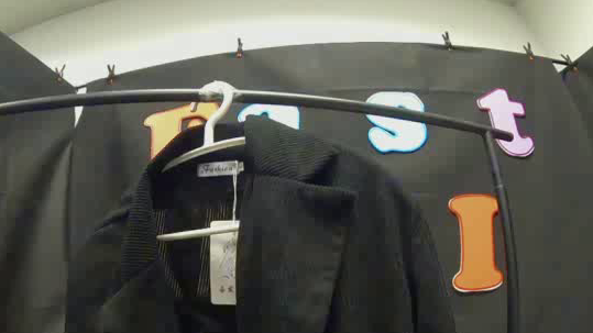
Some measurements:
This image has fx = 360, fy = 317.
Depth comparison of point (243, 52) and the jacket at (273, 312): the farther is point (243, 52).
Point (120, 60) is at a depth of 1460 mm.
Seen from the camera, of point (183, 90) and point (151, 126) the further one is point (151, 126).
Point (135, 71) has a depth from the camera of 1385 mm.
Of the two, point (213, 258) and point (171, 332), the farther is point (213, 258).
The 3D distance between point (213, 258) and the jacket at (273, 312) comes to 150 mm.
